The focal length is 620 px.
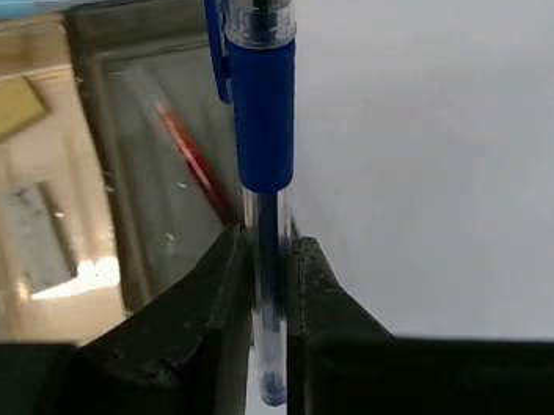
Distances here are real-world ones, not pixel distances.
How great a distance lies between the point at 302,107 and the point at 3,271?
179mm

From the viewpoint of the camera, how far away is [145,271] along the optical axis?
0.330m

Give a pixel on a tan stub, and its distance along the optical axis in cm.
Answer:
[7,107], 31.2 cm

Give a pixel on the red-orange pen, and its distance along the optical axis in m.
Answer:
(195,162), 0.333 m

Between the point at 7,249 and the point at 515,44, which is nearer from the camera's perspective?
the point at 7,249

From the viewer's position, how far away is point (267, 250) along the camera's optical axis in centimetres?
12.4

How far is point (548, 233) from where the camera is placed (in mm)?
351

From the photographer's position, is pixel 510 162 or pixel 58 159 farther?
pixel 510 162

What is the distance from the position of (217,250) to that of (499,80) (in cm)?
27.5

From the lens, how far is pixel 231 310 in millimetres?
98

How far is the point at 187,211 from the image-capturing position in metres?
0.333

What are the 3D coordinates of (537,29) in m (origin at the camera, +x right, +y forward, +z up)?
(0.153, 0.350, 0.104)

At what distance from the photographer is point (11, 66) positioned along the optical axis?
12.45 inches

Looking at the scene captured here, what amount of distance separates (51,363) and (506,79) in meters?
0.356

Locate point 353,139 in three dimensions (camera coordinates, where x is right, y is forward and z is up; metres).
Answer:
(0.043, 0.341, 0.038)

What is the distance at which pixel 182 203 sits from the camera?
0.333m

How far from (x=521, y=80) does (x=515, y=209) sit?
0.075m

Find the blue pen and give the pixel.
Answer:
(262, 60)

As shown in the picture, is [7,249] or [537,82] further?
[537,82]

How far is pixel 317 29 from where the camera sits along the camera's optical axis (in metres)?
0.340
